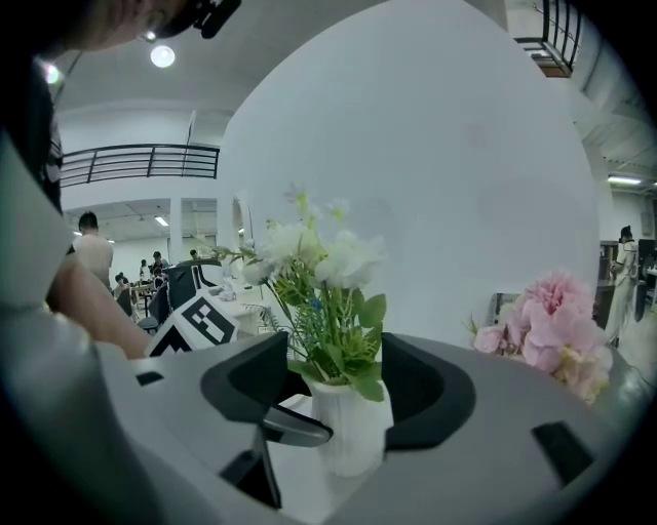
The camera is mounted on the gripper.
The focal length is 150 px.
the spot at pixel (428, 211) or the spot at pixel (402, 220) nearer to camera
the spot at pixel (428, 211)

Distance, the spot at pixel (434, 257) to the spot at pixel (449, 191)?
around 141 mm

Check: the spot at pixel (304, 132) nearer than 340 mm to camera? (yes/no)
no

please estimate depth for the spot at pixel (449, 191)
around 251 mm

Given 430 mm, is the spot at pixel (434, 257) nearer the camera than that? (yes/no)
yes

